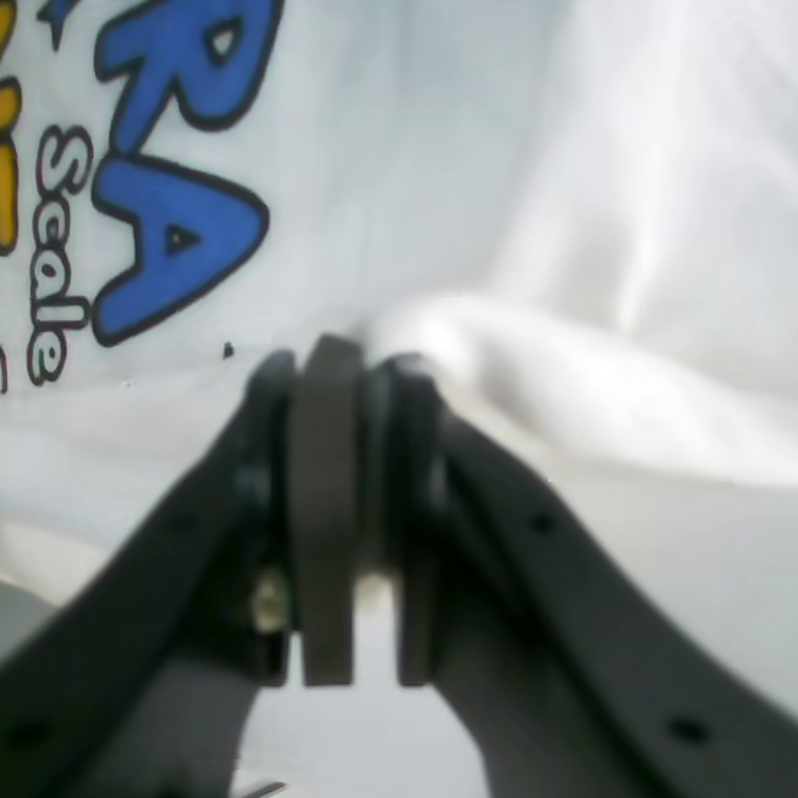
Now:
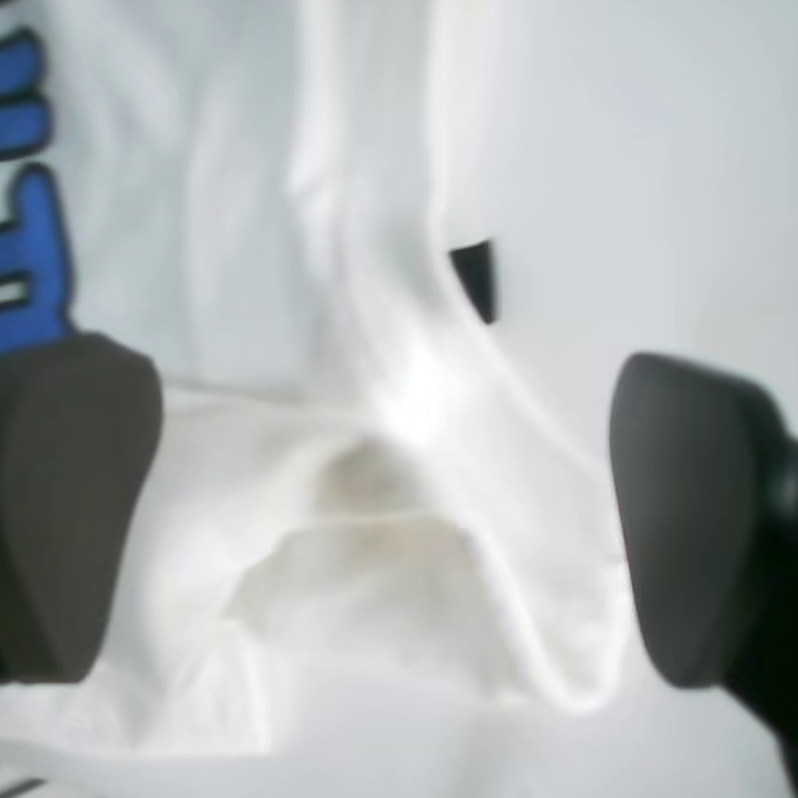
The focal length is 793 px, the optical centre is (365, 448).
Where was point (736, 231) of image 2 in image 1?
out of view
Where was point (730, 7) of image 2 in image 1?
out of view
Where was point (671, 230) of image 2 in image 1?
out of view
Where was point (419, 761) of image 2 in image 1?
hidden
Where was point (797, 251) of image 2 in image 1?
out of view
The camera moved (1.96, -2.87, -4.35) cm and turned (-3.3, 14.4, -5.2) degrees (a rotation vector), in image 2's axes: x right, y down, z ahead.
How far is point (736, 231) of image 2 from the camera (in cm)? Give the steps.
In image 1: out of view, so can't triangulate
Depth by eye ~ 16.1 cm
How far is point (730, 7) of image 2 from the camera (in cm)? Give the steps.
In image 1: out of view, so can't triangulate
Depth by eye ~ 15.9 cm
